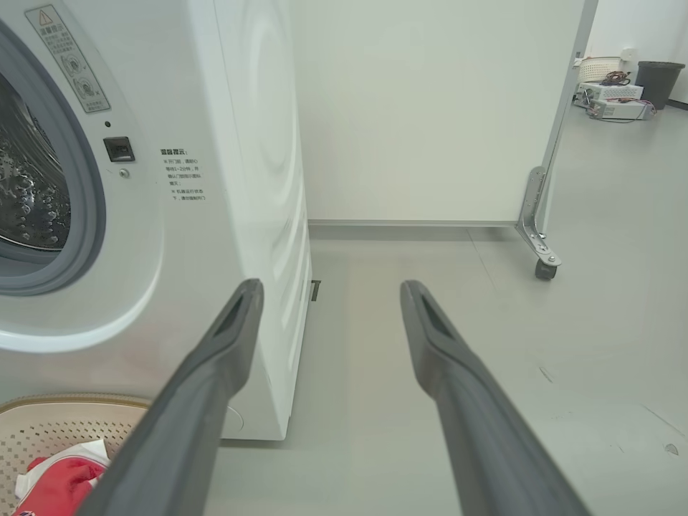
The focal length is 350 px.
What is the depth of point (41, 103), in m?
0.265
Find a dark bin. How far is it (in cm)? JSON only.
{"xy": [658, 82], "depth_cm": 207.2}
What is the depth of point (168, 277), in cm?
33.6
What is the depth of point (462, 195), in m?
0.881
